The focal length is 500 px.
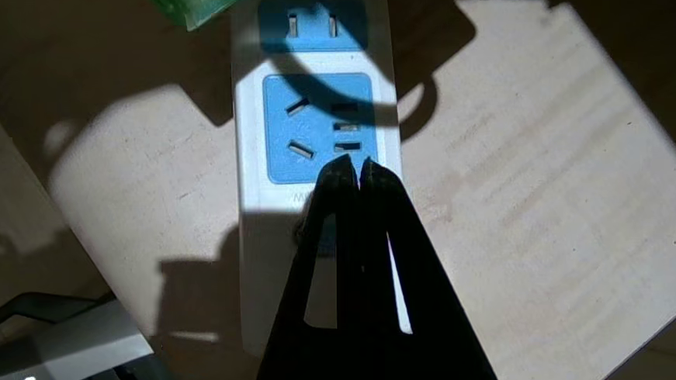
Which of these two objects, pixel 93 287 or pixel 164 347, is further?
pixel 93 287

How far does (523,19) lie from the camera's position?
21.4 centimetres

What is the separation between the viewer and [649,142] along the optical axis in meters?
0.21

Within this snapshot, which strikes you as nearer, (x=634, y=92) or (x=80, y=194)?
(x=80, y=194)

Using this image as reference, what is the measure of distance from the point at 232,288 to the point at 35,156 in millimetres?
89

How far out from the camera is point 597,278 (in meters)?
0.20

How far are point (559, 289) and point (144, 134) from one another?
170 mm

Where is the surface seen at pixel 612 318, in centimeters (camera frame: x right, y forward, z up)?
(10.8, 20.1, -5.1)

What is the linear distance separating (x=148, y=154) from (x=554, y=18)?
0.575 feet

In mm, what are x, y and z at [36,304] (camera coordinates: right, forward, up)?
(-405, 644, -153)

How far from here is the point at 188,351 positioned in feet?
0.58

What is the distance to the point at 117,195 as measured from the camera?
0.18m

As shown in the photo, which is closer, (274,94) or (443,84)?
(274,94)

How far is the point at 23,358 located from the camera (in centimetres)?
61.2

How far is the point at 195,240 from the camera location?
0.18 metres

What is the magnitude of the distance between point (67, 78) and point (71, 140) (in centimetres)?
2.4

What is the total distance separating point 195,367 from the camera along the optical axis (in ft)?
0.58
